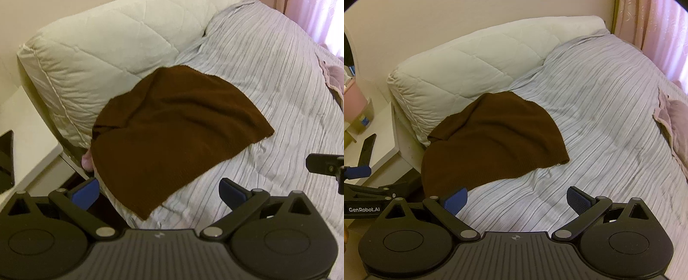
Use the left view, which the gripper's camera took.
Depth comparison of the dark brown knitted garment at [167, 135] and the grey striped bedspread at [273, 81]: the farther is the grey striped bedspread.
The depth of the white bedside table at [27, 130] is 29.8 centimetres.
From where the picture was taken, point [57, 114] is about 42.4 centimetres away.
